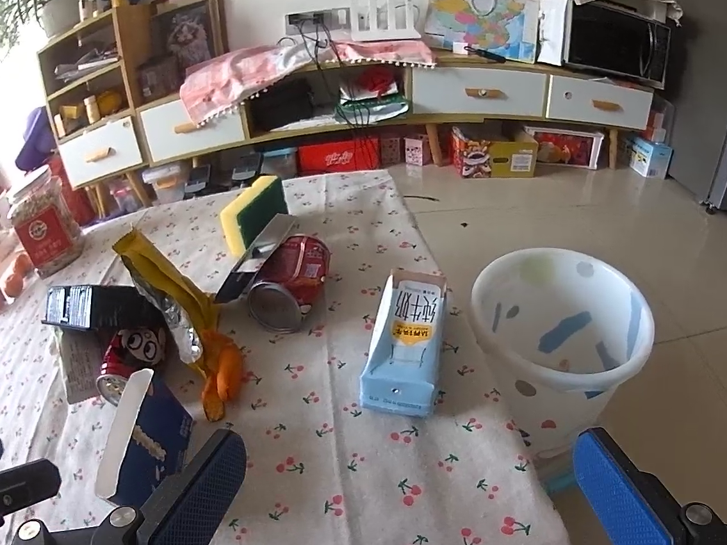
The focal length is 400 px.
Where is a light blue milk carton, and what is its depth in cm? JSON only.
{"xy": [400, 376], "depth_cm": 24.4}
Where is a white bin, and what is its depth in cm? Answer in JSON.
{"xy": [563, 326], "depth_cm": 48.4}
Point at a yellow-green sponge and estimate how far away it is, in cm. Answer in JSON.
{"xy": [243, 219], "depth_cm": 37.2}
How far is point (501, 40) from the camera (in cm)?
115.6
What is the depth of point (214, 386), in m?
0.266
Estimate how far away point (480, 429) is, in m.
0.260
